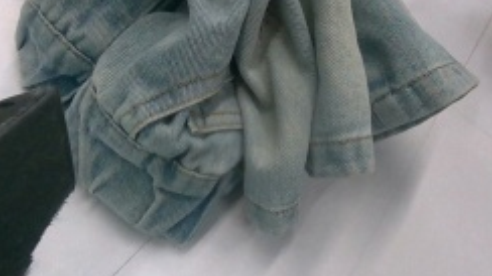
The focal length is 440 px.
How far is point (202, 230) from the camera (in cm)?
21.9
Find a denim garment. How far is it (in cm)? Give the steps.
Position in the image: (261, 73)
Opposite edges: (23, 71), (466, 71)
Span in the image = 466 - 23 = 443 px
True span ≈ 22.4 cm
Depth = focal length * true span / span in the image = 440 * 22.4 / 443 = 22.2 cm
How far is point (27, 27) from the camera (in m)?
0.21
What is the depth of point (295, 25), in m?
0.19
